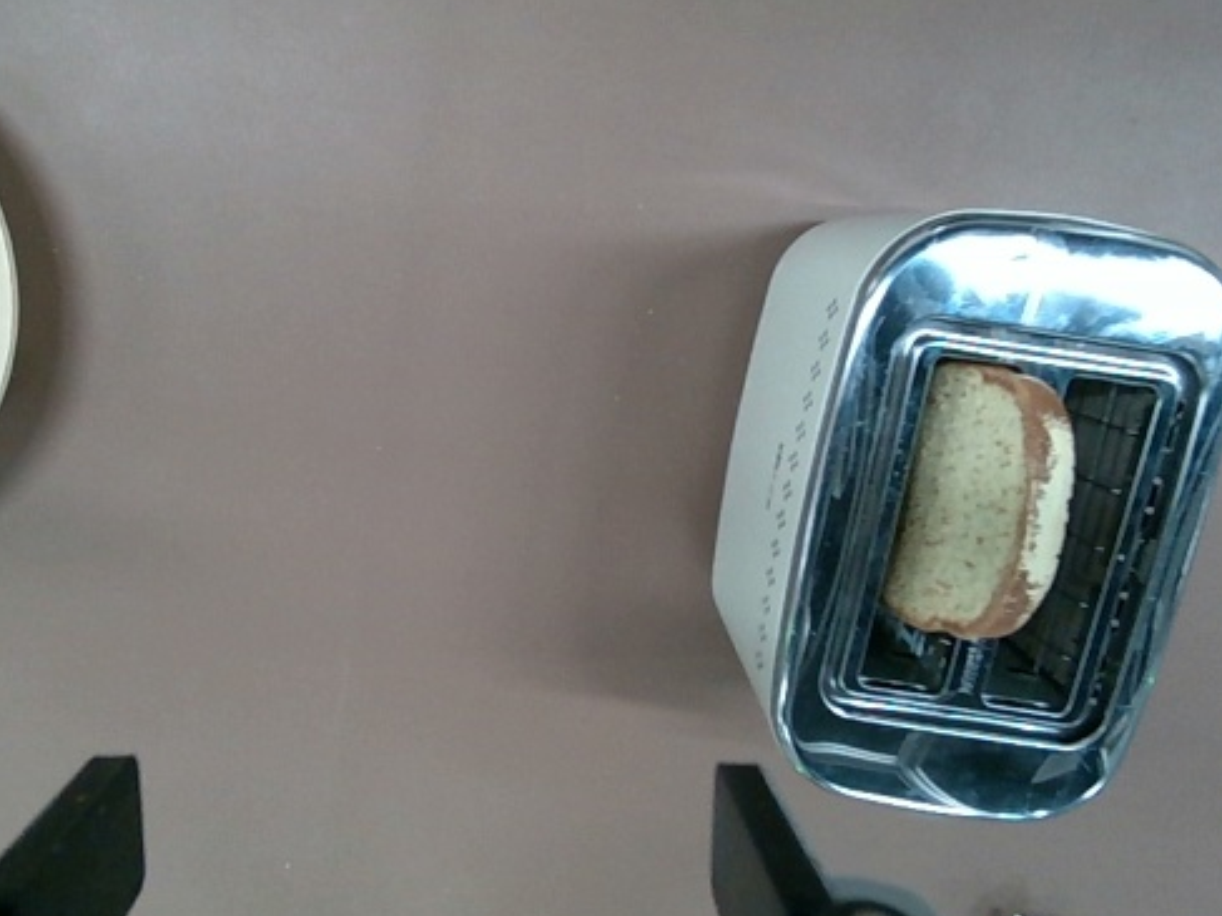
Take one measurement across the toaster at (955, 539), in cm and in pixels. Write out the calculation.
Physical size: about 24.7 cm
Endpoints: (897, 805), (1028, 214)
Size in pixels = sqrt((1028 - 897)^2 + (805 - 214)^2) = 605 px
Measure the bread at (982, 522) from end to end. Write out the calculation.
Physical size: about 10.0 cm
Endpoints: (958, 633), (1016, 371)
Size in pixels = sqrt((1016 - 958)^2 + (633 - 371)^2) = 268 px
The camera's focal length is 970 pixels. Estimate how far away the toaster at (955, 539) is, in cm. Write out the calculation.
Depth = focal length * physical size / size in pixels = 970 * 24.7 / 605 = 39.6 cm
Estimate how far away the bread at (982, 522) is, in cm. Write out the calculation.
Depth = focal length * physical size / size in pixels = 970 * 10.0 / 268 = 36.2 cm
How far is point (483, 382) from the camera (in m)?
0.559
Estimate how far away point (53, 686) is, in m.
0.611
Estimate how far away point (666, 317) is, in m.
0.547
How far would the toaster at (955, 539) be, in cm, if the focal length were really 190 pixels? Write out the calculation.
Depth = focal length * physical size / size in pixels = 190 * 24.7 / 605 = 7.8 cm
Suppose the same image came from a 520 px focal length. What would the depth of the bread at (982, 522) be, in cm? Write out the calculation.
Depth = focal length * physical size / size in pixels = 520 * 10.0 / 268 = 19.4 cm
